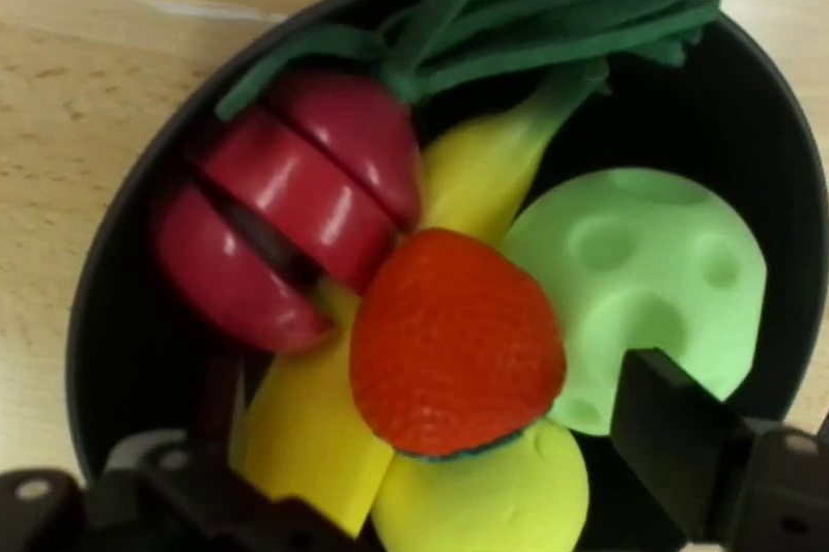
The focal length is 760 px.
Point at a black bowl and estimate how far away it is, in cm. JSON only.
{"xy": [701, 121], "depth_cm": 17.2}
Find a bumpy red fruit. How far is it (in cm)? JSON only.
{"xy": [457, 354], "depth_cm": 15.0}
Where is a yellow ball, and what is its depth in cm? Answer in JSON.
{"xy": [493, 504], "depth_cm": 17.7}
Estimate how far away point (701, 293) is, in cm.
15.8
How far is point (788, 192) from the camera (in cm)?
16.8
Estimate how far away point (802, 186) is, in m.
0.165
